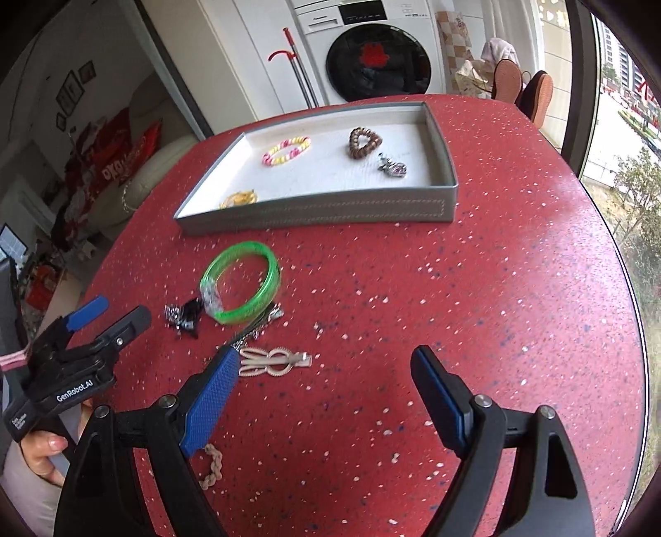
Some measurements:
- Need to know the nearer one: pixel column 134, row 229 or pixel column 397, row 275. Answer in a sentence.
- Pixel column 397, row 275 is closer to the camera.
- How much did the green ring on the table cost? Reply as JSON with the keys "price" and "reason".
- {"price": null, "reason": "The photo shows no price for the green ring, so I can't tell what it cost."}
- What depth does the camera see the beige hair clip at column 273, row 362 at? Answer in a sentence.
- The beige hair clip at column 273, row 362 sits about 16.1 cm away.
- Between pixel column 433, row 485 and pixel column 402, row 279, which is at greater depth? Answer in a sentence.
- Pixel column 402, row 279 is the more distant one.
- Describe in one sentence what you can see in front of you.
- A speckled red table holds a shallow grey-edged tray with a white inside and several small hair accessories and bracelet-like items, with a washing machine behind it and open black gripper jaws in the foreground.
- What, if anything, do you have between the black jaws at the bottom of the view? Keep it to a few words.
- Nothing, the jaws are open.
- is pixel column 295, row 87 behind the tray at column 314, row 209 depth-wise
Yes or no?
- Yes
